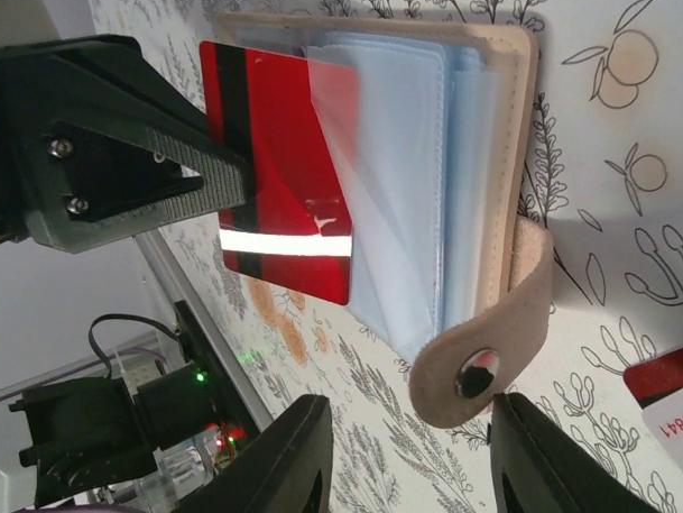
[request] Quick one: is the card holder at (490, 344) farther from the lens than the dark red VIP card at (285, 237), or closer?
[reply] Closer
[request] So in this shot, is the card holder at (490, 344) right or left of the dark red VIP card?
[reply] Right
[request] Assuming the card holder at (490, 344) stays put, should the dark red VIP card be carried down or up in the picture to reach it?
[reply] Down
